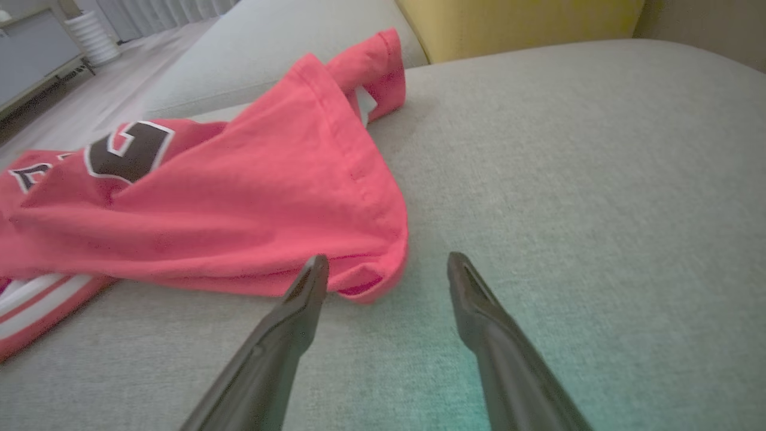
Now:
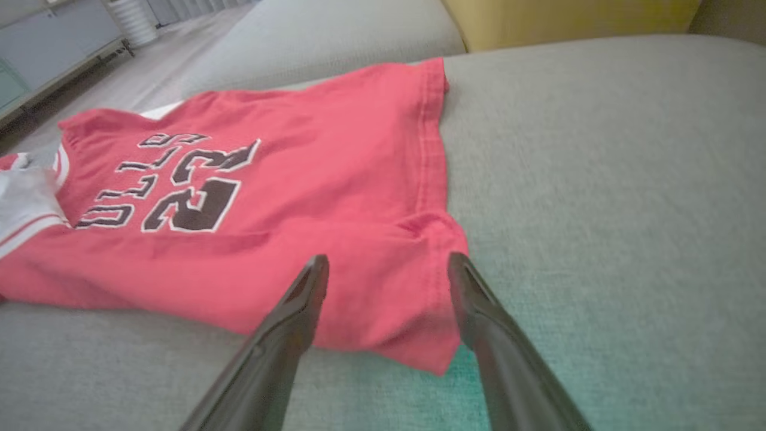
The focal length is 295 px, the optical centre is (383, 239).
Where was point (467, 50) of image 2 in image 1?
[428, 61]
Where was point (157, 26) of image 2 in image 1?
[118, 43]
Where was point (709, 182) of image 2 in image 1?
[649, 182]
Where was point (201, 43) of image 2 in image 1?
[165, 58]
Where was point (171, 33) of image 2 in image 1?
[133, 49]
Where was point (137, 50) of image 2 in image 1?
[98, 68]
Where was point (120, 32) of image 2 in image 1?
[79, 50]
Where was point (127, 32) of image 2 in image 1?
[87, 49]
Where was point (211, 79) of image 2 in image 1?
[172, 98]
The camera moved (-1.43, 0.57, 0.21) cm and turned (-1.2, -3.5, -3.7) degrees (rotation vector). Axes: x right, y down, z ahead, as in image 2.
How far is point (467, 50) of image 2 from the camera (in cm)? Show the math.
Same point in image 1: (428, 61)
Lens distortion: small
Without the rotation = (428, 61) rotated by (1.2, 3.5, 3.7) degrees = (459, 54)
Parallax in x = 459 - 467 = -8 px, too small to triangulate
Depth by eye ≈ 54.5 cm
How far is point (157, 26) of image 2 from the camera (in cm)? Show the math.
Same point in image 1: (118, 43)
Lens distortion: too large to triangulate
Depth by eye ≈ 311.2 cm
